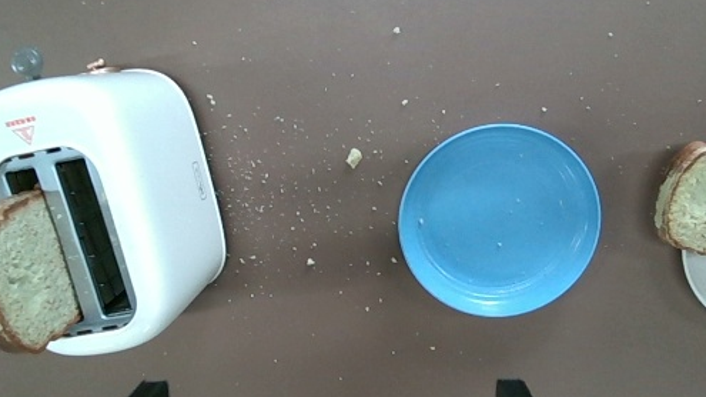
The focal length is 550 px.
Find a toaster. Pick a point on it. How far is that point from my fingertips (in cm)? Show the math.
Where the fingertips would meet: at (335, 391), depth ≈ 16.4 cm
Toaster: at (106, 139), depth ≈ 40.8 cm
Ahead = object depth - fingertip depth = 40.8 - 16.4 = 24.4 cm
Right of the fingertips ≈ -18.5 cm
Down from the fingertips ≈ -9.4 cm
Distance = sqrt(ahead^2 + right^2 + down^2) = sqrt(24.4^2 + (-18.5)^2 + (-9.4)^2) = 32.0 cm
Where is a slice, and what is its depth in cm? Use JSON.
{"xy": [14, 279], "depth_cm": 38.1}
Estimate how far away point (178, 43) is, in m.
0.544
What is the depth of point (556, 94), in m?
0.534
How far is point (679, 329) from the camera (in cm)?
57.8
